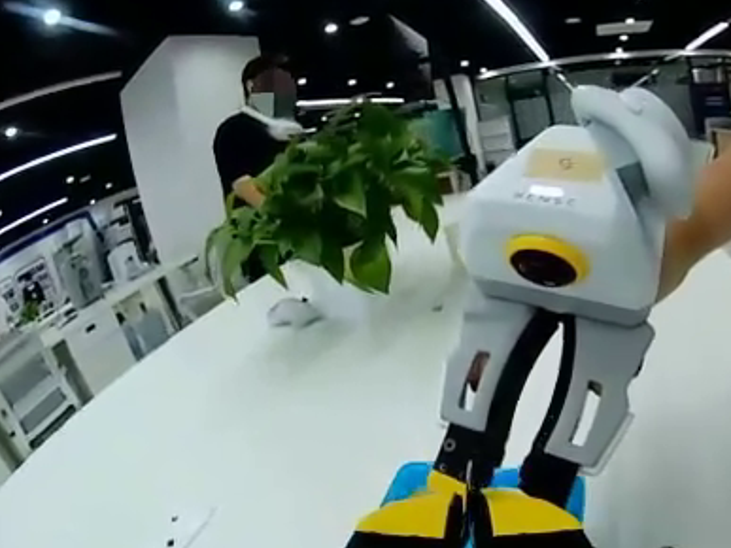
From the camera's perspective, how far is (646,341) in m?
0.13

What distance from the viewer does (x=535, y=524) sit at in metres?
0.07

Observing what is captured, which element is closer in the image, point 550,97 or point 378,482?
point 378,482

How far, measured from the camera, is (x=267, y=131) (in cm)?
137.8

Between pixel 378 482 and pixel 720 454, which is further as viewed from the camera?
pixel 378 482

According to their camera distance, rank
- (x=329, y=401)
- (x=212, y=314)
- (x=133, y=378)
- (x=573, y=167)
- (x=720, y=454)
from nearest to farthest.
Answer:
(x=573, y=167)
(x=720, y=454)
(x=329, y=401)
(x=133, y=378)
(x=212, y=314)

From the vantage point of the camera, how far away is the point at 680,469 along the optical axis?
0.628ft

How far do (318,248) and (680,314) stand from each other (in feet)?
1.52

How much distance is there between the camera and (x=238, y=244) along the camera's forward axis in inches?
21.49

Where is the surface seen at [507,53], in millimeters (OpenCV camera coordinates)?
(1848, -3289, 4946)

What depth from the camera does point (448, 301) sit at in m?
0.62

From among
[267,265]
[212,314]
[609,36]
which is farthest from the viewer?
[609,36]

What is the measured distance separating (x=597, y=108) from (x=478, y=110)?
623.6cm

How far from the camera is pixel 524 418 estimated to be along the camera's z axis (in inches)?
12.51

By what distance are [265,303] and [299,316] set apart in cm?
25.2

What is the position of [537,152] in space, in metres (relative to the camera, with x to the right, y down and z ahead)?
(0.053, -0.041, 0.116)

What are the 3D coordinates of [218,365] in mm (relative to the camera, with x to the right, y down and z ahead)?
(-270, 153, 668)

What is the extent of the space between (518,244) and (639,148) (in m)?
0.05

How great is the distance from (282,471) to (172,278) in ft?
10.26

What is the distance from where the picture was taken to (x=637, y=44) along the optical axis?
410.7cm

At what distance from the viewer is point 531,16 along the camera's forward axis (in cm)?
394.6

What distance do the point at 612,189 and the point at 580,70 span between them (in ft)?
20.55
